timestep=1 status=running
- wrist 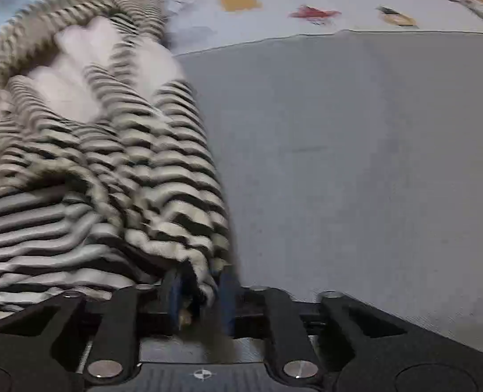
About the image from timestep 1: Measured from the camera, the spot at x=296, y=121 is 28.8cm away.
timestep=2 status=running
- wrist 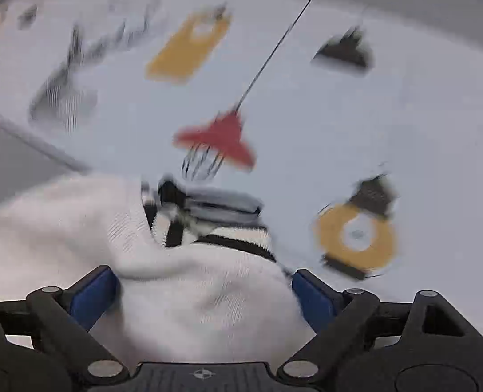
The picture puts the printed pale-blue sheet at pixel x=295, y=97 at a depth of 29.9cm.
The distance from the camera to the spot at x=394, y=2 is 34.7cm.
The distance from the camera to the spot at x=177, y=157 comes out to 28.9cm.
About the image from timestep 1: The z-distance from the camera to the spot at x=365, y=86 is 31.3cm.
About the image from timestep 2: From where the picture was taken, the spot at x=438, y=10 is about 33.3cm away.
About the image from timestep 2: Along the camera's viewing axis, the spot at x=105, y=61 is 37.6cm out.
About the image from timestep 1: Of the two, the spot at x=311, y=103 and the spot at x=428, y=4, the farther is the spot at x=428, y=4.
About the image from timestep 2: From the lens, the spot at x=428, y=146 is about 25.5cm away.
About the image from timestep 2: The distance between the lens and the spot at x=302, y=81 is 30.6cm.
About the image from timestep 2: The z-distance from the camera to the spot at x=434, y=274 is 21.1cm.
